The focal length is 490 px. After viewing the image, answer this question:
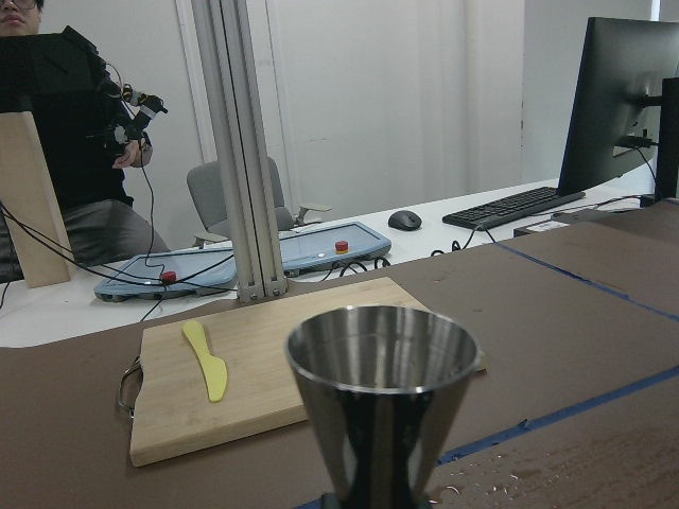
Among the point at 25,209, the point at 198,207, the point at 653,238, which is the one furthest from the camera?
the point at 198,207

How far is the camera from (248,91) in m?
0.608

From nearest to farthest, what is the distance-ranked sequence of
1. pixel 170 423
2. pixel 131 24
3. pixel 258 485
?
pixel 258 485, pixel 170 423, pixel 131 24

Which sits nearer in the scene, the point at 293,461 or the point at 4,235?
the point at 293,461

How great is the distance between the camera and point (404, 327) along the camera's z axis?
17.8 cm

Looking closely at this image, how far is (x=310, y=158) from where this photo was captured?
2.648 m

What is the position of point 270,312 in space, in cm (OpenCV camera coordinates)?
(-8.8, 6.9, 61.7)

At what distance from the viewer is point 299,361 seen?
16.6 centimetres

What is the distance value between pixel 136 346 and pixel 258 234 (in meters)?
0.205

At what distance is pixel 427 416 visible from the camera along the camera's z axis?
0.143 meters

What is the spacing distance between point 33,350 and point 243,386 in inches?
13.05

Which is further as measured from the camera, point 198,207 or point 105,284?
point 198,207

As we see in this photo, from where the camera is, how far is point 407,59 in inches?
106.10

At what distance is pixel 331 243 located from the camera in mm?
1166

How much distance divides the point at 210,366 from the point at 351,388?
1.291 ft

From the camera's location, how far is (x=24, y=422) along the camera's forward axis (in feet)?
1.560

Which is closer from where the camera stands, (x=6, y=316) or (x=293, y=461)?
(x=293, y=461)

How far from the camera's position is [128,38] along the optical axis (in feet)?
7.239

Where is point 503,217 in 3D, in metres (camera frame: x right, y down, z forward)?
(0.423, -0.102, 1.280)

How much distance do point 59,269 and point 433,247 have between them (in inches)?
34.70

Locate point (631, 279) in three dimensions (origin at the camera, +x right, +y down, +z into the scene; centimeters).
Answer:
(38.7, 2.9, 65.4)

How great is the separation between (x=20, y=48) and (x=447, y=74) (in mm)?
2135

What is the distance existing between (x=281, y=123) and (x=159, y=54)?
2.115 feet
